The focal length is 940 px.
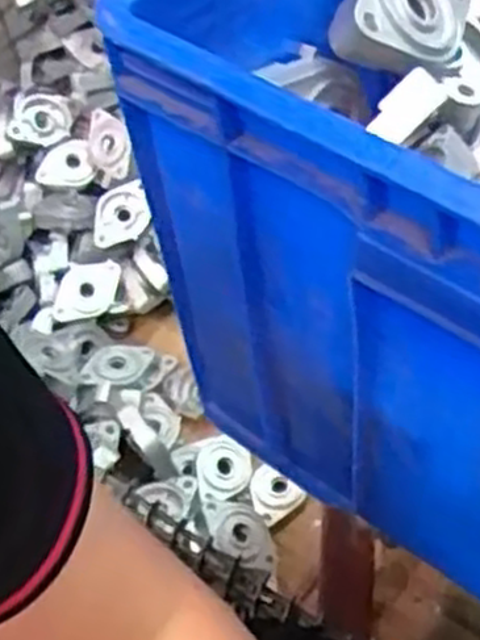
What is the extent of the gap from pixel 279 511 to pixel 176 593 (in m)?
0.705

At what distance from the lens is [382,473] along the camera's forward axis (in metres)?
0.503

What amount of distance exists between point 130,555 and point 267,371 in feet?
0.606

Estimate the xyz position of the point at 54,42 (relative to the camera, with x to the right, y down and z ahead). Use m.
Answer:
(-0.249, -0.377, 1.316)

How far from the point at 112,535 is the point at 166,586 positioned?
31 millimetres

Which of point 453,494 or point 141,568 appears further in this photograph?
point 453,494

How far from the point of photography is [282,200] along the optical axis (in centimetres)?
39.8

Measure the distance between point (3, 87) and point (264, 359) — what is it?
929 millimetres

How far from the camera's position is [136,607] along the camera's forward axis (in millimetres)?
350

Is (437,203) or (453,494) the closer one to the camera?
(437,203)

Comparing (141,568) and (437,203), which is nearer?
(437,203)

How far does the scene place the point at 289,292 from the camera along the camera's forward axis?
1.467 ft

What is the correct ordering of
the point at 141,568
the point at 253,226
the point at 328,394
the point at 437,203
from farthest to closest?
the point at 328,394
the point at 253,226
the point at 141,568
the point at 437,203

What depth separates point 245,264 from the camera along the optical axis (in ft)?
1.515

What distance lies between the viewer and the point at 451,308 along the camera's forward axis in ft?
1.105

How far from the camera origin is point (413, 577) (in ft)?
3.273

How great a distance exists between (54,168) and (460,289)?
3.279 feet

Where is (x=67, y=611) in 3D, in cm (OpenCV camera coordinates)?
(-5.8, 10.0, 33.1)

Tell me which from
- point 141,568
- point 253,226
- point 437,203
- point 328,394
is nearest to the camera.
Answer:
point 437,203

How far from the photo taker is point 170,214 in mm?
481

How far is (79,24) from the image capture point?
4.200 ft

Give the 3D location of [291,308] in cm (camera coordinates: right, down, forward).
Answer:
(2.5, -0.6, 45.7)

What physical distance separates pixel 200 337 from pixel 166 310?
70.2 centimetres
